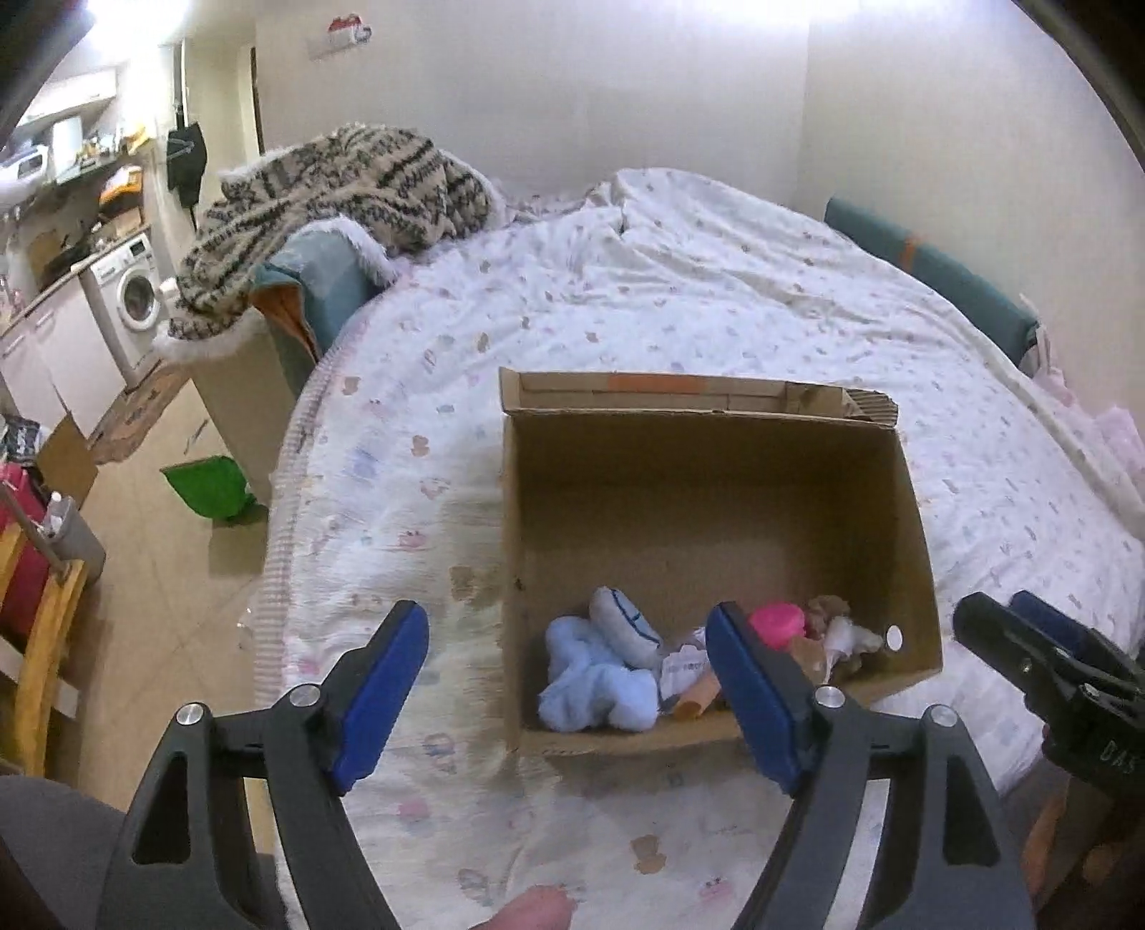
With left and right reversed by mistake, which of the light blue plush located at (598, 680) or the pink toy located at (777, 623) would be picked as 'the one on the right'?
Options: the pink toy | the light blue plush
the light blue plush

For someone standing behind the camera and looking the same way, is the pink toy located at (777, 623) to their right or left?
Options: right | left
right

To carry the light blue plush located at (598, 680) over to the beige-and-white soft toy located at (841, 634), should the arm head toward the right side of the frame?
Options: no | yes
yes

